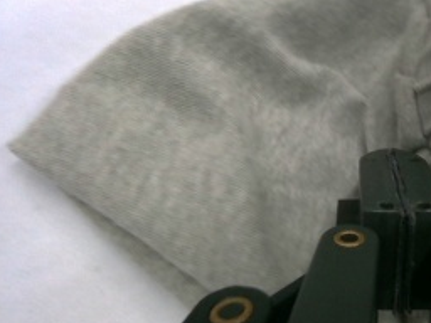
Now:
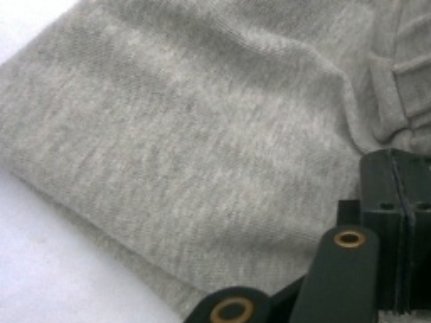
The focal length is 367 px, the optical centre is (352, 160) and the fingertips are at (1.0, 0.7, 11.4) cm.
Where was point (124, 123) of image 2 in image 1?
[177, 144]
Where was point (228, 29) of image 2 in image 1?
[272, 48]
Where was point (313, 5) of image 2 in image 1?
[354, 31]
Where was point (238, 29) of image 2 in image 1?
[281, 49]
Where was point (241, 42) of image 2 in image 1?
[282, 62]
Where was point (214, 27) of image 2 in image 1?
[260, 45]
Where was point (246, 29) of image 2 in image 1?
[287, 50]
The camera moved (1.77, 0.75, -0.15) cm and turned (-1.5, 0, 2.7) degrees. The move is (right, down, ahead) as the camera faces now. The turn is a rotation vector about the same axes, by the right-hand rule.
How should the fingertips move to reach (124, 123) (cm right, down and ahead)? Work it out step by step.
In image 1: (177, 144)
Lens distortion: small
With the camera's turn undone = (177, 144) rotated by (1.5, 0, -2.7) degrees = (176, 143)
Shift in x = 176 - 124 = 52 px
Pixels from centre = 176 - 352 = -176 px
Depth = (focal length * move right - pixels from centre * move ahead) / shift = (367 * 1.77 - (-176) * (-0.15)) / 52 = (649.59 - 26.4) / 52 = 623.19 / 52 = 12.0 cm
Right of the camera = (x - centre x) * depth / focal length = (124 - 352) * 12.0 / 367 = -7.5 cm
Down from the camera = (y - centre y) * depth / focal length = (123 - 160) * 12.0 / 367 = -1.2 cm
Offset = (right, down, depth) - fingertips = (-7.5, -1.2, 12.0) - (1.0, 0.7, 11.4) = (-8.5, -1.9, 0.6) cm
Would the fingertips close on that exact spot? no
